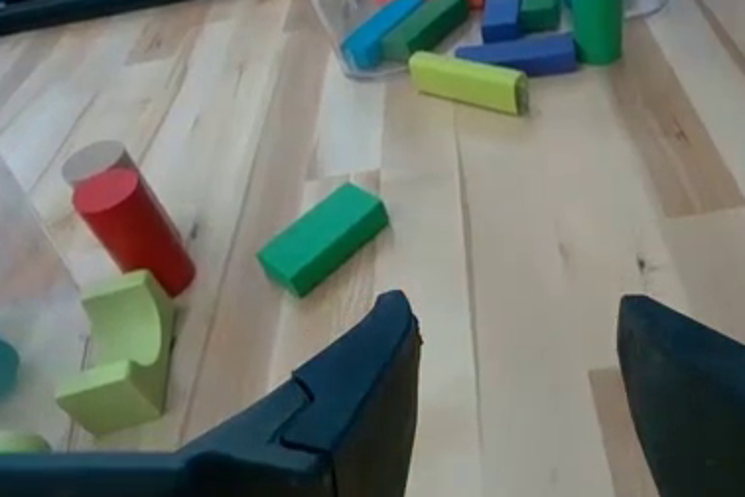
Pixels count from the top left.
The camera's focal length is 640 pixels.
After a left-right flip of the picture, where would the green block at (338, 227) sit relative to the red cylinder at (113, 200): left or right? left
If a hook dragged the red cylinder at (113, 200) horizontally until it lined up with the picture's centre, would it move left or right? right
